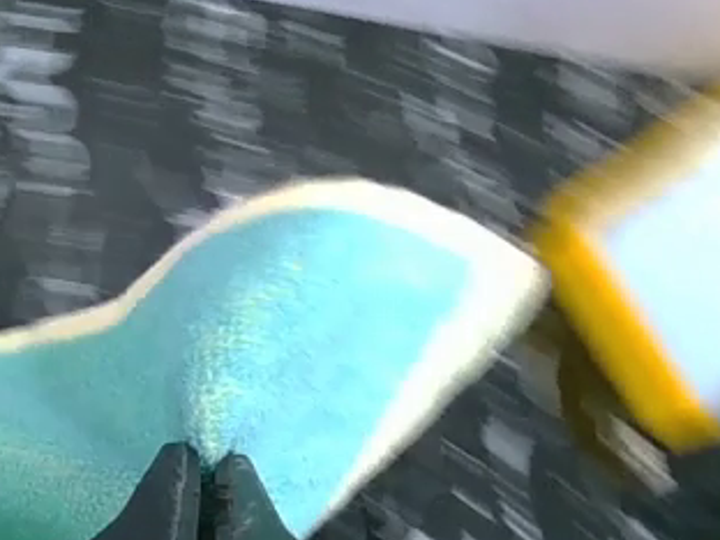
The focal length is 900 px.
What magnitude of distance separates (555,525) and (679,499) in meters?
0.280

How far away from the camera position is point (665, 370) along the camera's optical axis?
0.685 m

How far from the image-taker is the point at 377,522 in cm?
59.5

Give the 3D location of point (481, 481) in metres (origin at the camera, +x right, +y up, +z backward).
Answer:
(0.084, -0.150, -0.643)

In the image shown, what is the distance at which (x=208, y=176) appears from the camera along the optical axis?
0.622m

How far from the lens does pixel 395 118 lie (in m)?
0.716

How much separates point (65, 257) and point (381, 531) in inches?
10.80

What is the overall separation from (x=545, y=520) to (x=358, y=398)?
532 mm

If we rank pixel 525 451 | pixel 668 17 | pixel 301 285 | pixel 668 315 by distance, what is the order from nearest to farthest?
1. pixel 301 285
2. pixel 525 451
3. pixel 668 315
4. pixel 668 17

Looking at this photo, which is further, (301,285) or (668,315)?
(668,315)

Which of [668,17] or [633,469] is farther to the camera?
[668,17]

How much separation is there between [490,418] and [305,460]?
520 millimetres

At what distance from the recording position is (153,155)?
0.608 metres

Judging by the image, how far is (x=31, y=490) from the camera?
0.169 metres

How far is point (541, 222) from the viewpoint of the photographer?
0.749 m

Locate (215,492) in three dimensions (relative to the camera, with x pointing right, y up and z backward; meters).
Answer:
(-0.019, -0.030, -0.118)

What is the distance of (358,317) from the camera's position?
0.169 m

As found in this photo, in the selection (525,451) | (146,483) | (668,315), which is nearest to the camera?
(146,483)

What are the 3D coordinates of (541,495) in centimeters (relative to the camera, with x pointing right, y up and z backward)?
(13.0, -16.3, -66.4)

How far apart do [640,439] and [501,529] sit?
0.498 ft

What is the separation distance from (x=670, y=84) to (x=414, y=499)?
1.570 ft

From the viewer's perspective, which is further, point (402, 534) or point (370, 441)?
point (402, 534)

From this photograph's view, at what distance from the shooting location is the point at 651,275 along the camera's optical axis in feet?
2.452
